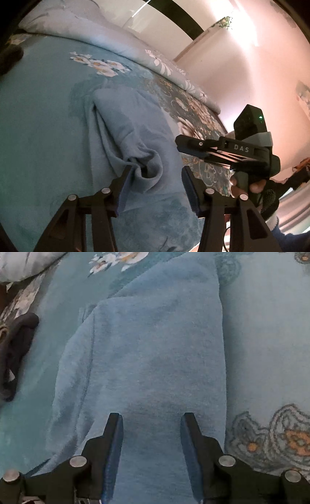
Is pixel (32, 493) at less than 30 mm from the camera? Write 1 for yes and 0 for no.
0
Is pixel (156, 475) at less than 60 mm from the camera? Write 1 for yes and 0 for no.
0
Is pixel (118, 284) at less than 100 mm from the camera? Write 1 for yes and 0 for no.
0
